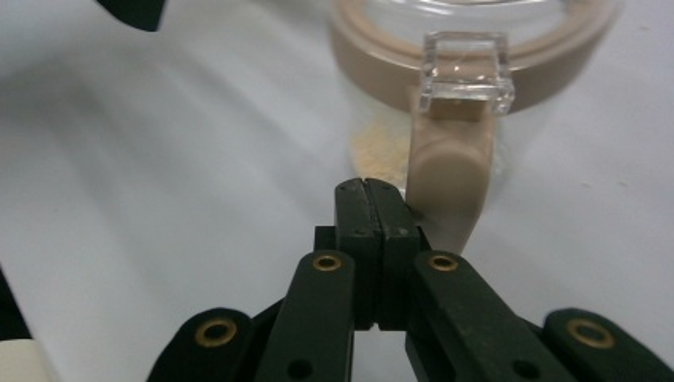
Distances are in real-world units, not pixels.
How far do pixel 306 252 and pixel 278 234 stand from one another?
0.055 feet

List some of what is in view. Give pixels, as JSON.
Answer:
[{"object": "beige latch", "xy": [449, 171]}]

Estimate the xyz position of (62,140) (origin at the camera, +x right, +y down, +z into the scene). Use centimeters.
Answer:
(-17.5, -3.2, 21.9)

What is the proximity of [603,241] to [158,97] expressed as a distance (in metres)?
0.256

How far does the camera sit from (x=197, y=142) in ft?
0.663

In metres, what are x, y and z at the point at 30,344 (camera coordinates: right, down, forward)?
(-0.142, 0.072, 0.160)

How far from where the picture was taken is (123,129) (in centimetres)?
21.6

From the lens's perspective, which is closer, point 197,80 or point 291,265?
point 291,265

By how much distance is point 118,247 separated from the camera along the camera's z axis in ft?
0.582

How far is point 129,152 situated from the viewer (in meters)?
0.207

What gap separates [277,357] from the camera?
48 mm

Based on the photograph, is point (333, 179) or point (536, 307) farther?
point (333, 179)

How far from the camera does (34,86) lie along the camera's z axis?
248mm

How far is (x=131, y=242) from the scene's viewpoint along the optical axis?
17.8cm

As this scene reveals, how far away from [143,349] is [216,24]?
0.709 feet

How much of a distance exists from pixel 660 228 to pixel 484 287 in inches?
5.27

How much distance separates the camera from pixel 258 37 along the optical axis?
239mm
